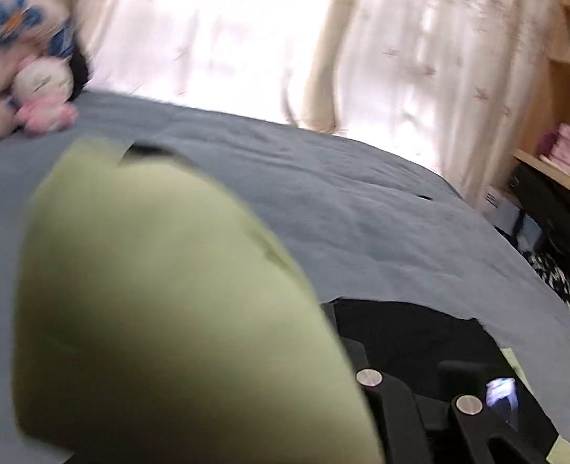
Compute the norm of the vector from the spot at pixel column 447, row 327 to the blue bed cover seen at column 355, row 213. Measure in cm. 32.3 cm
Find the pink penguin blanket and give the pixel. Not found
